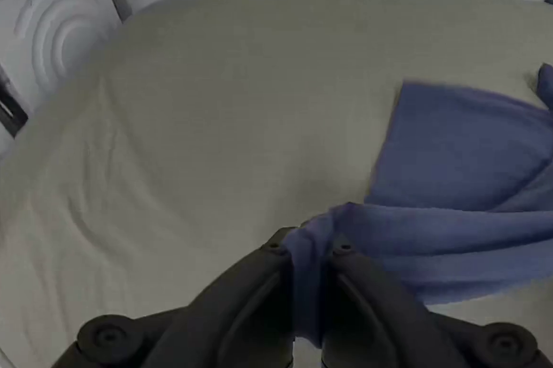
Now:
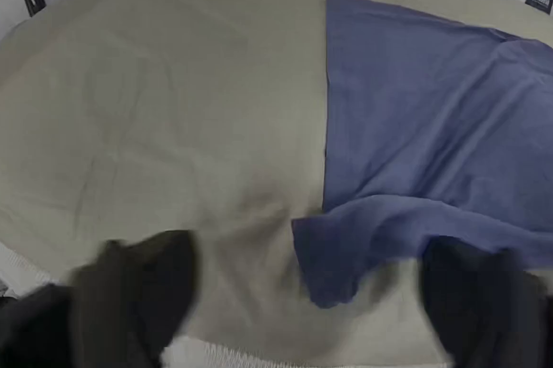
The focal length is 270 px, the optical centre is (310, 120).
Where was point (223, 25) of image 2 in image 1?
[170, 204]
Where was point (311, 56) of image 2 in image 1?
hidden
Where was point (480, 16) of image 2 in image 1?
[505, 68]
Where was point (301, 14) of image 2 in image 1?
[262, 165]
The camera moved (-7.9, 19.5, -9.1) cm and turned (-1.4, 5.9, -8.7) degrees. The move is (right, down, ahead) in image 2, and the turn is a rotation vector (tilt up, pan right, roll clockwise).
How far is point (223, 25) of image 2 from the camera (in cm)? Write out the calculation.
Match in image 1: (170, 204)
Lens distortion: too large to triangulate
Depth ≈ 34.8 cm
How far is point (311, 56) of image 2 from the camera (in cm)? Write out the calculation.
Match in image 1: hidden, so can't triangulate
Depth ≈ 31.1 cm
